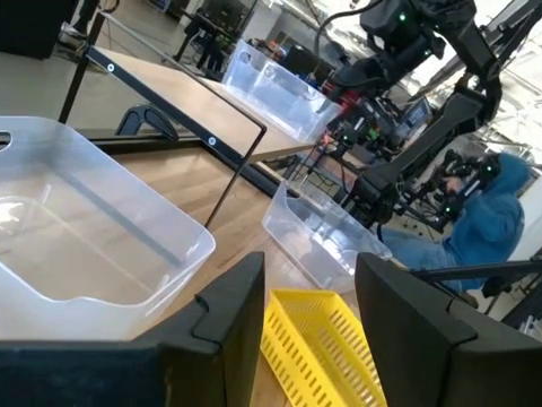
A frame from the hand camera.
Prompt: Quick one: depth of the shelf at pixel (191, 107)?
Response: 38.4cm.

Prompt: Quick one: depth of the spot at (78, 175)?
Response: 35.3cm.

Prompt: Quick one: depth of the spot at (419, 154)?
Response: 65.4cm.

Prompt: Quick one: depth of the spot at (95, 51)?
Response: 37.1cm.

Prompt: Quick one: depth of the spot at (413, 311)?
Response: 7.0cm.

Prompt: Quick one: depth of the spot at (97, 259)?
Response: 34.3cm.

